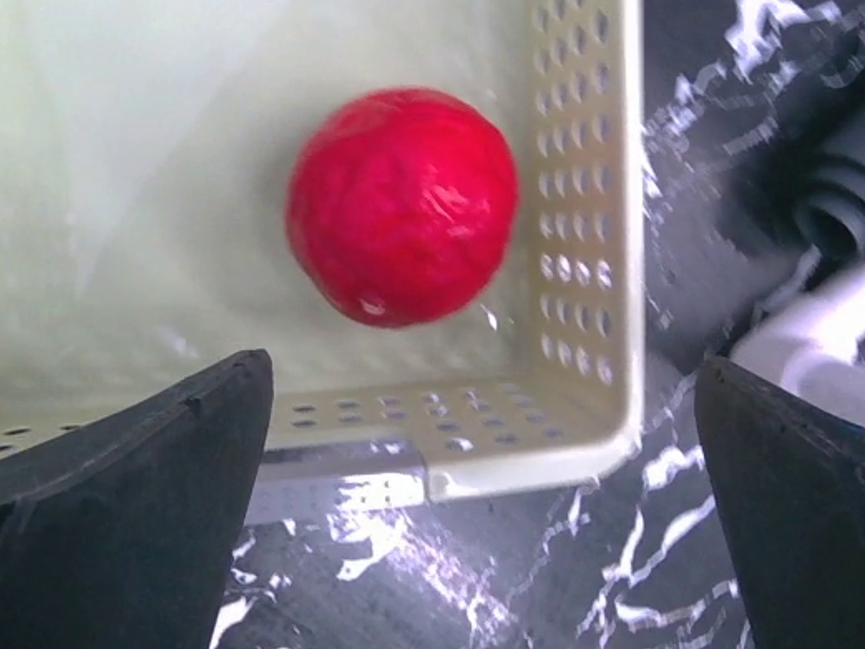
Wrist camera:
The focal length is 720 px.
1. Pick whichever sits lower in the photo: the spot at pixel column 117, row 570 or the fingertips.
In the photo, the spot at pixel column 117, row 570 appears lower than the fingertips.
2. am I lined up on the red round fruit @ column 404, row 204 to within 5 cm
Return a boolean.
true
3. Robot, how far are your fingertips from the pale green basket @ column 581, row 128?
The fingertips are 11 cm from the pale green basket @ column 581, row 128.
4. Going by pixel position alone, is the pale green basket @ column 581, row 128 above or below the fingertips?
In the 2D image, the pale green basket @ column 581, row 128 is above the fingertips.
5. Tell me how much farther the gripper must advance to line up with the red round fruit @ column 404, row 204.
About 6 cm, forward only.
